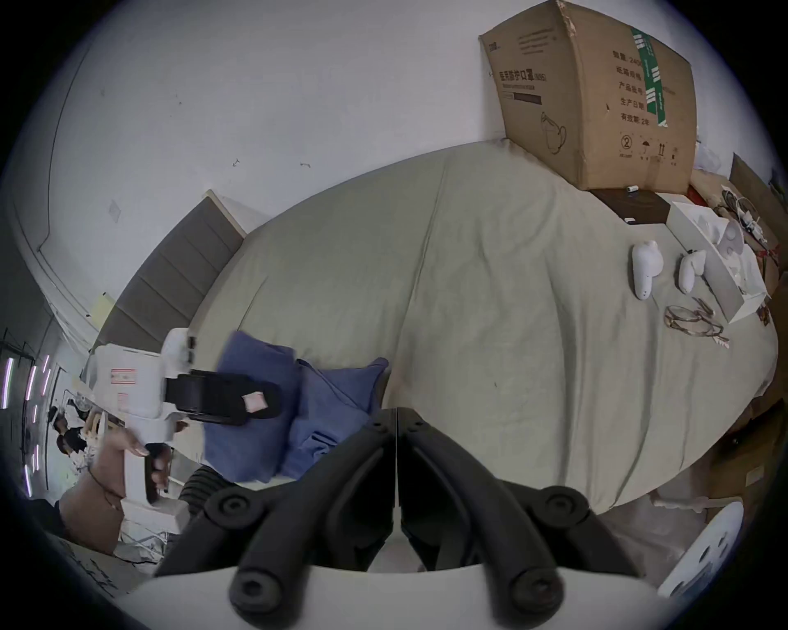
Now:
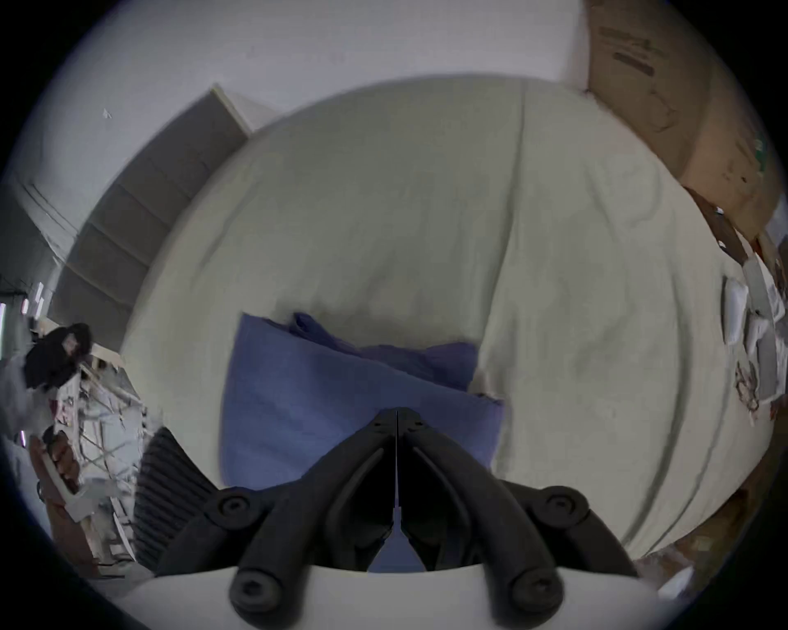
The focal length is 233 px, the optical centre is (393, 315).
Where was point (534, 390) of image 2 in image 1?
[422, 375]
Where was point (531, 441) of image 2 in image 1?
[425, 403]
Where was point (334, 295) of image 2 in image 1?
[319, 352]
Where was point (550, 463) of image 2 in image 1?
[440, 414]
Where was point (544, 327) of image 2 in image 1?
[425, 342]
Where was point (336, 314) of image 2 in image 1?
[320, 361]
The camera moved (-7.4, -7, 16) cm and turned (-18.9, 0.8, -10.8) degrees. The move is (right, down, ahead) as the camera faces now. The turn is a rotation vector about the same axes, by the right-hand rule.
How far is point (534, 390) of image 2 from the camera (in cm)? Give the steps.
Match in image 1: (422, 375)
Lens distortion: too large to triangulate
Depth ≈ 14.2 cm
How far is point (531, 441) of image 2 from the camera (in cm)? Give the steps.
Match in image 1: (425, 403)
Lens distortion: too large to triangulate
Depth ≈ 12.9 cm
